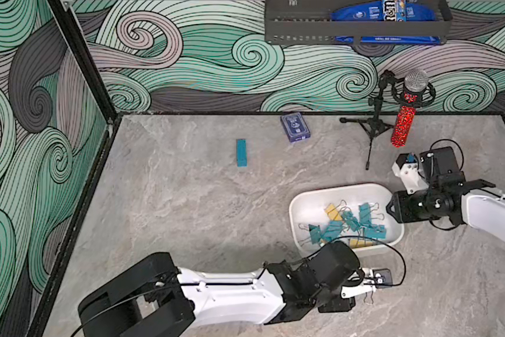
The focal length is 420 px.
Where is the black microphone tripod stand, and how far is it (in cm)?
(390, 88), 98.0 cm
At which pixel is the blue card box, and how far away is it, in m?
(296, 128), 1.183 m
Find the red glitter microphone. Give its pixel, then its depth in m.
(415, 83), 0.922 m
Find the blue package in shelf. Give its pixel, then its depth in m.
(364, 11), 0.947 m
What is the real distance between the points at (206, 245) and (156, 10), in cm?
57.6
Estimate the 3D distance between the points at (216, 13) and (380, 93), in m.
0.45
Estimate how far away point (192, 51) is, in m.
1.12
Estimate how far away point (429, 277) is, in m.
0.92
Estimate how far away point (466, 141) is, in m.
1.18
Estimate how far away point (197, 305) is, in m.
0.48
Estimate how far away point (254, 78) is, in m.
1.19
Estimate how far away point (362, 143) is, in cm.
116.7
